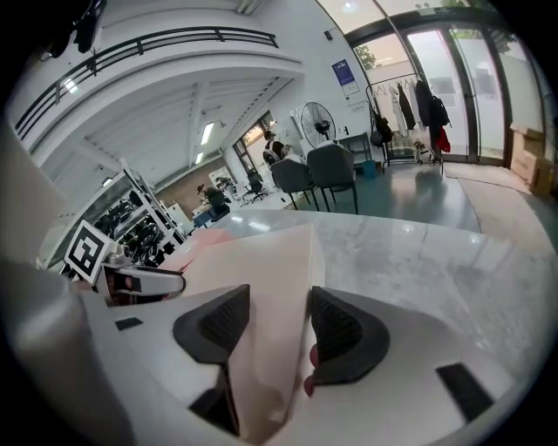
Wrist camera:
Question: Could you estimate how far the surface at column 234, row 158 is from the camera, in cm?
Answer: 518.6 cm

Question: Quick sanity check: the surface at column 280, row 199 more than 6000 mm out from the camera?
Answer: Nope

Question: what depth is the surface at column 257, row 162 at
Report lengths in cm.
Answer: 485.4 cm

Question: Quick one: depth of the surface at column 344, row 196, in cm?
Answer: 183.9 cm

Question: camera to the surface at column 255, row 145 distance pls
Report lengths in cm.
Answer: 439.8 cm

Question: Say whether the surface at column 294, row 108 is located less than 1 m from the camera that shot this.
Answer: Nope

